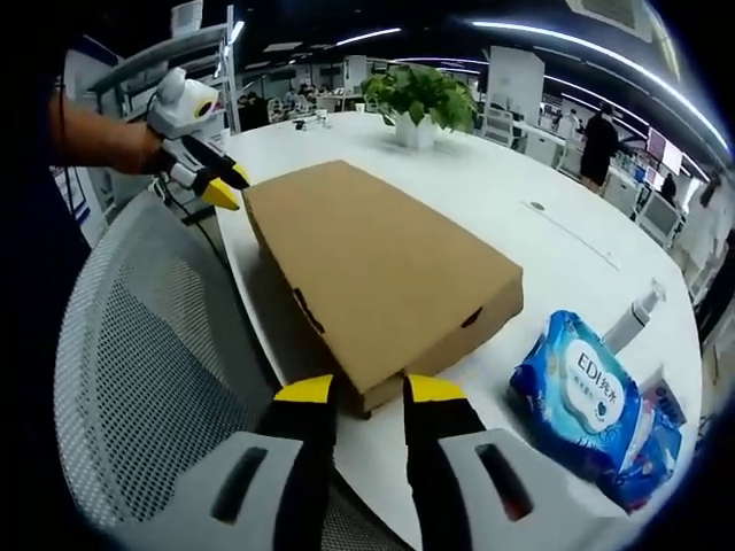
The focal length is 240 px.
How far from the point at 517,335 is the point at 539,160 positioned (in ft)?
10.368

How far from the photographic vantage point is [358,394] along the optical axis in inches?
4.30

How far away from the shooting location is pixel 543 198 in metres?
0.503

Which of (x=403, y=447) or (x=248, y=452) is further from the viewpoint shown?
(x=403, y=447)

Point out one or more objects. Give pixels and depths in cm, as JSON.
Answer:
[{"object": "closed shoe box", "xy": [373, 270], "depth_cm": 16.7}]

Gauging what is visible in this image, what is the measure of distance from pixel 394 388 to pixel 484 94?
630.7 centimetres

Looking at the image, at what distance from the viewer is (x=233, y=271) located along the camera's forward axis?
11.83 inches

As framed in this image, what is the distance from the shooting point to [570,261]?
1.036 ft

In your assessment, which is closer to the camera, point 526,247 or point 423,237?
point 423,237

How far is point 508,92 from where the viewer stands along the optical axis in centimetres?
348.1

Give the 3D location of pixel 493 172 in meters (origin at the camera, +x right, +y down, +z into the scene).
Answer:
(0.365, -0.290, 0.598)

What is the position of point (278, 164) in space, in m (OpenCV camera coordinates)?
(-0.263, -0.314, 0.626)

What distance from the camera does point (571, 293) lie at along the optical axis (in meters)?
0.263

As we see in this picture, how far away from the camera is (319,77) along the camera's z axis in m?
5.086

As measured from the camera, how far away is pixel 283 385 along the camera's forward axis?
192mm

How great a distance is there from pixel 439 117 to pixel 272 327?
2.301ft

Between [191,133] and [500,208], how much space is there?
54.8 cm

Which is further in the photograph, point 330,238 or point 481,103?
point 481,103
